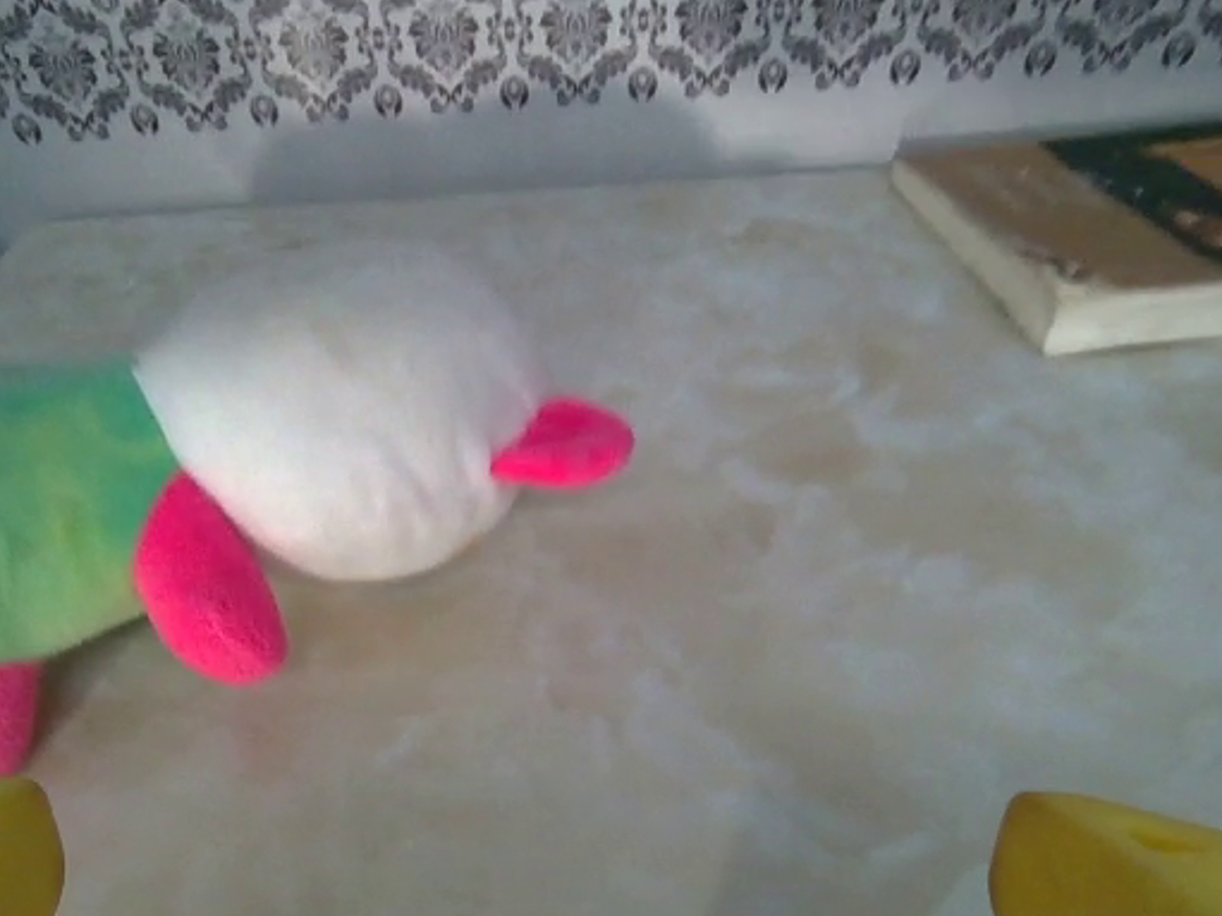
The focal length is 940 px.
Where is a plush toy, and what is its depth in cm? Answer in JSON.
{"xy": [245, 486], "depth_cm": 22.5}
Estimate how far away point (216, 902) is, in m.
0.209
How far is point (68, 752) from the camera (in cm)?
24.1
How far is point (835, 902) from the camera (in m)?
0.198
